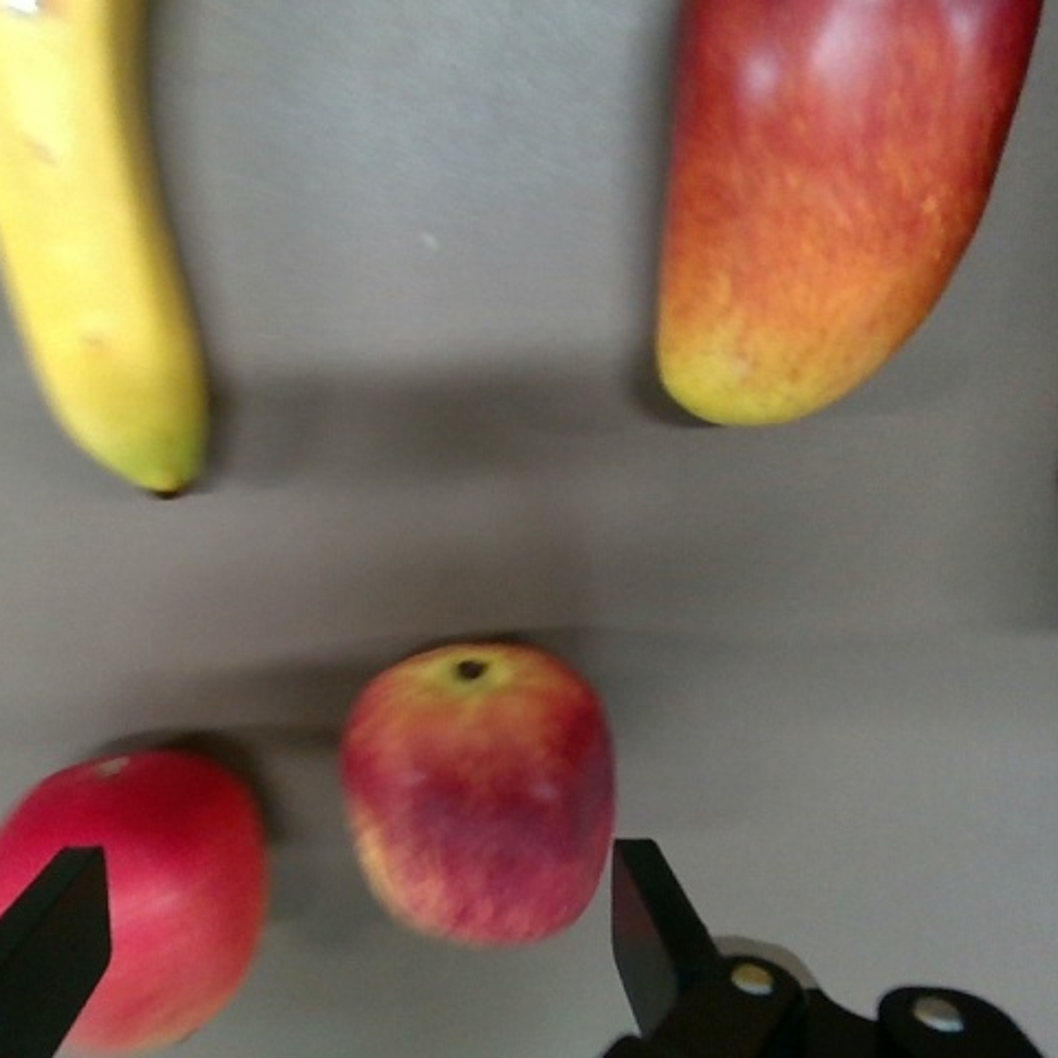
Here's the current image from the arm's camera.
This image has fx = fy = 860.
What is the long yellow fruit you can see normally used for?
It is normally eaten as food, often as a snack.
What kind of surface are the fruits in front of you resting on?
They are resting on a plain grey surface.
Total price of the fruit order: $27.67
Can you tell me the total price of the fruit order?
The total price of the fruit order is $27.67.
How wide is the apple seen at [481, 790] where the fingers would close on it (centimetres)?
Looks like 6.7 cm.
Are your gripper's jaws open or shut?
Open
